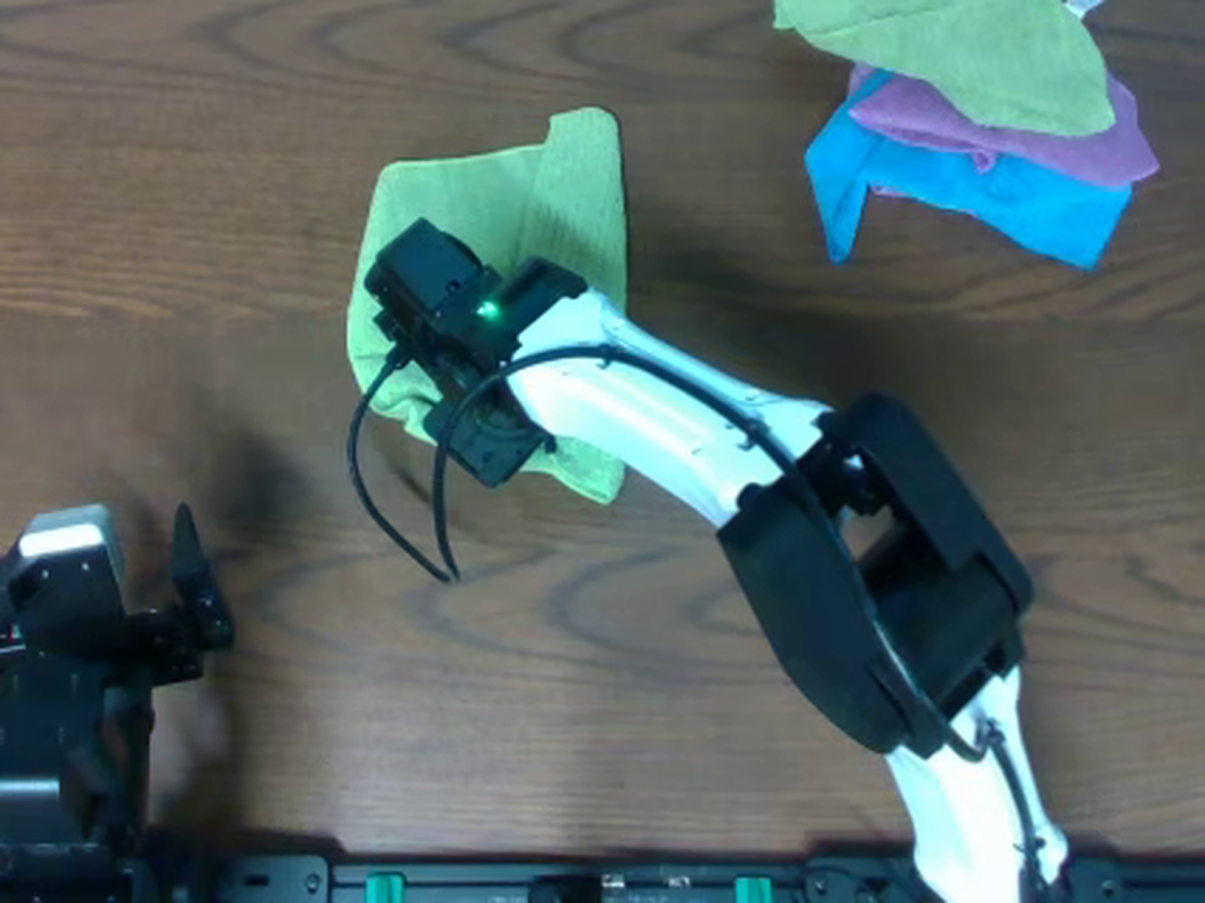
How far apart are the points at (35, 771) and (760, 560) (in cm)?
33.1
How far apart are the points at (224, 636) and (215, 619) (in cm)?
1.9
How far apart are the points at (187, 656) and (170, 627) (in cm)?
3.0
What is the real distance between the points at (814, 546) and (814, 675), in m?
0.069
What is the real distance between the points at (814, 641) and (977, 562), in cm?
8.1
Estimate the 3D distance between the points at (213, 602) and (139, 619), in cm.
4.4
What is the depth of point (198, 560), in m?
0.720
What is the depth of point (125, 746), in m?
0.626
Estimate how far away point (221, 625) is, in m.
0.740
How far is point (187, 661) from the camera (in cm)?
72.5
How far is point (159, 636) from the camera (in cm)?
70.3
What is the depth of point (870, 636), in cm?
49.8
